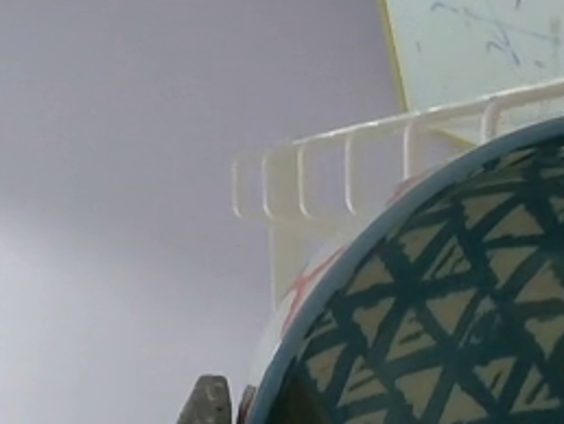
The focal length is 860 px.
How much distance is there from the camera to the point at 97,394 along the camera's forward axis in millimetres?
810

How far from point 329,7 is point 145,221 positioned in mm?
251

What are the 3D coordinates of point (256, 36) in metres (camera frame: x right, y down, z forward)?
(-0.023, -0.151, 0.766)

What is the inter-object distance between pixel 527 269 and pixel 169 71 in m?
0.66

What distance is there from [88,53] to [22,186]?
14.5 cm

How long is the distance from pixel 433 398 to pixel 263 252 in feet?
1.94

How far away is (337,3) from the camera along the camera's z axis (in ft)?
2.44

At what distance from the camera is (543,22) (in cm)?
54.4

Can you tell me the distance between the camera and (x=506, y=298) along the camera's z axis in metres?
0.17

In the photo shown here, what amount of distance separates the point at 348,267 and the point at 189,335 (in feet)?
2.20

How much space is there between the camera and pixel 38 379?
83.3 centimetres

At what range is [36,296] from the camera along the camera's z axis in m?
0.83

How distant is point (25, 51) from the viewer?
840 mm

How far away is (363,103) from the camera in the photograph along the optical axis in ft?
2.41

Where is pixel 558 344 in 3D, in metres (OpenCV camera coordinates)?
(0.056, 0.027, 0.174)

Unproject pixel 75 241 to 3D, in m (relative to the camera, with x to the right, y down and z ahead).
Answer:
(-0.199, 0.029, 0.822)

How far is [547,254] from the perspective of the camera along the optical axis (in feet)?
0.55
